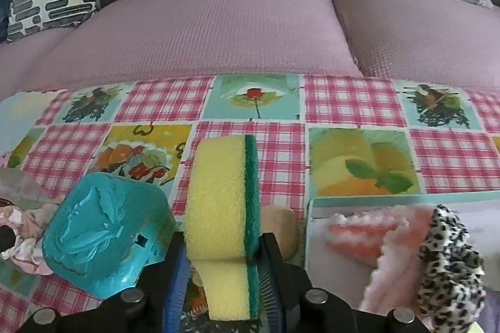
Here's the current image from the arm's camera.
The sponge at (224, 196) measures 3 centimeters across.
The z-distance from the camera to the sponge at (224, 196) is 12 centimeters.
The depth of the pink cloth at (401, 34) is 42 centimeters.
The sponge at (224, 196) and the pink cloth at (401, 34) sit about 52 centimeters from each other.
